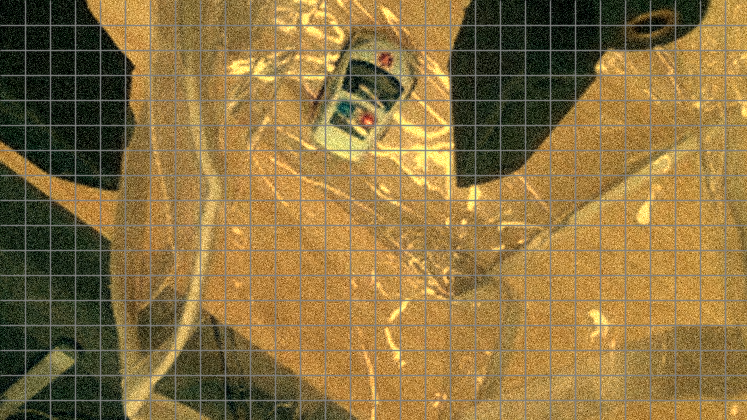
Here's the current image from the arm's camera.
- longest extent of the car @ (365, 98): 66 millimetres.
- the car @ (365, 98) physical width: 38 millimetres.
